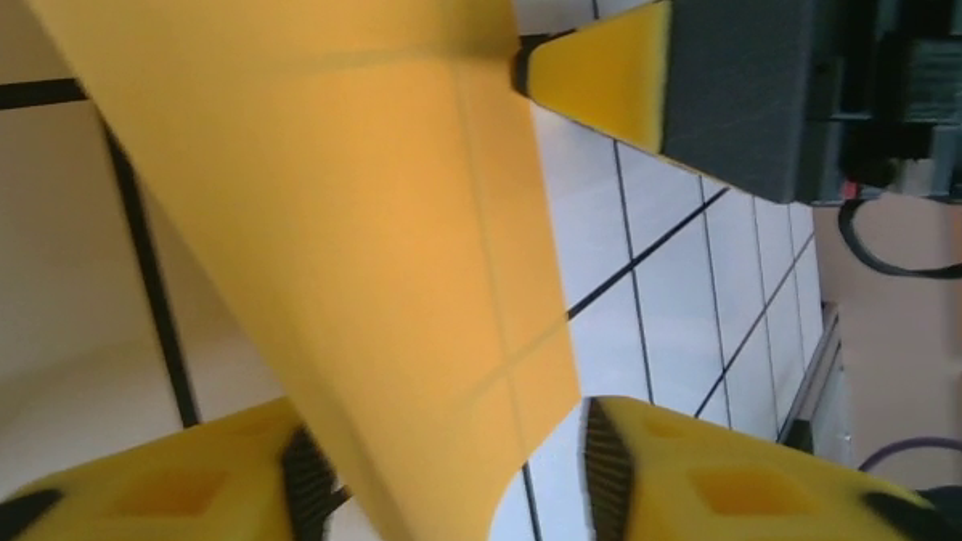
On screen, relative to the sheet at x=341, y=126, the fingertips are lower.
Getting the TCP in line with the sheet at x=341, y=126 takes 2.8 cm to the left and 1.9 cm up.
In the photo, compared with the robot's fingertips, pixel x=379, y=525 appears lower.
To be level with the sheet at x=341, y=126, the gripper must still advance 7.5 cm.
